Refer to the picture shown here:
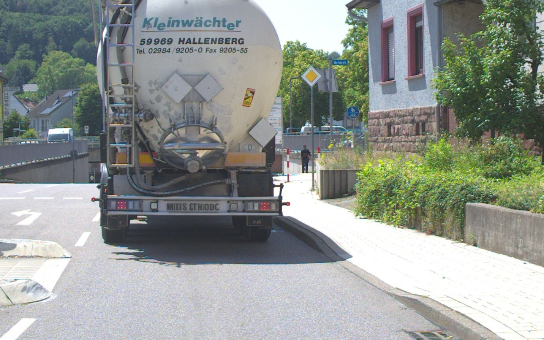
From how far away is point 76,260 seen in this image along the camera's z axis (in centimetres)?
1637

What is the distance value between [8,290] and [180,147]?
486 cm

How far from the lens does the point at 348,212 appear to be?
78.2ft

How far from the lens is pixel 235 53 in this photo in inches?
660

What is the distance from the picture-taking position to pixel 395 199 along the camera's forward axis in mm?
21422

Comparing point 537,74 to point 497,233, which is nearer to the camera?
point 497,233

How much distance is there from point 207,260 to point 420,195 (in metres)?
4.38

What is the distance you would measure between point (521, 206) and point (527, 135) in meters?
5.37

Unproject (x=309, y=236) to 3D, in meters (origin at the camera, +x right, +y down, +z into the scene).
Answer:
(0.59, 1.04, 20.47)

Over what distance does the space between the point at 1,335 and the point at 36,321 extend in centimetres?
79

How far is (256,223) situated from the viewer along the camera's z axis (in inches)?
764

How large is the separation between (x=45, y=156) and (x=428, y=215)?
61298 millimetres

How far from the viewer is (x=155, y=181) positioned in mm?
17212

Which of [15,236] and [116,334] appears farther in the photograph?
[15,236]

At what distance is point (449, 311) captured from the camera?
35.7 feet

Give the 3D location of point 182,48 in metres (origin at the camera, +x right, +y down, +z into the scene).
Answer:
(-1.15, -1.55, 16.68)

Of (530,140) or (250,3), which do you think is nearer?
(250,3)

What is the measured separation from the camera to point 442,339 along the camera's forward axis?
10186 millimetres

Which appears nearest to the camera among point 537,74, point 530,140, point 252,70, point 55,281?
point 55,281

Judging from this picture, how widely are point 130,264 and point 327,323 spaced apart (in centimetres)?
546

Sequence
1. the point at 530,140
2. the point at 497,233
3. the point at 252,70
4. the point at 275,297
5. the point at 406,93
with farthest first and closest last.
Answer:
the point at 406,93
the point at 530,140
the point at 252,70
the point at 497,233
the point at 275,297

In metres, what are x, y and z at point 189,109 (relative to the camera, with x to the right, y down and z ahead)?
(-1.06, -0.78, 16.71)

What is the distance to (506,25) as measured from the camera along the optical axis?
988 inches
